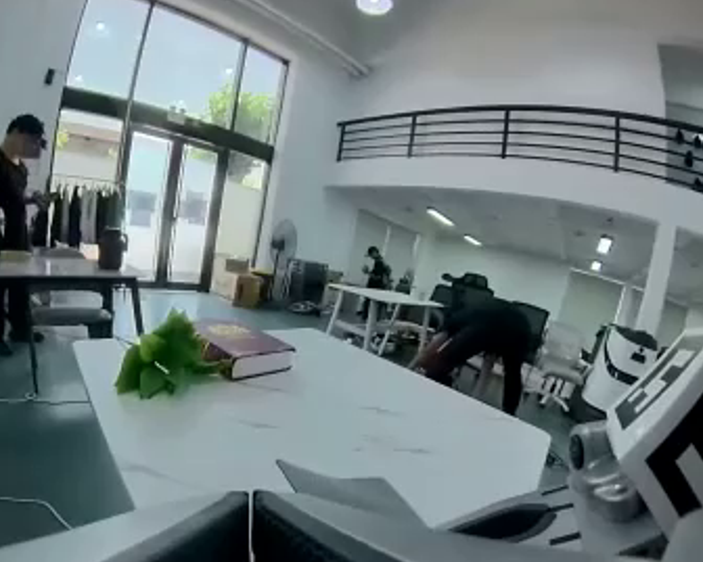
### How far does the notebook at (247, 347) lie from the point of view of this shot? [feet] Roughly is fine.
2

### Tell me: the point at (308, 61) or the point at (390, 207), which is nearer the camera?
point at (308, 61)

### Find the distance between the point at (281, 105) and the camera. [feet] Roughly is fine.
17

### Along the optical axis, what's the offset from the point at (300, 385) to the point at (519, 266)? [feet] Roughly is fine.
17

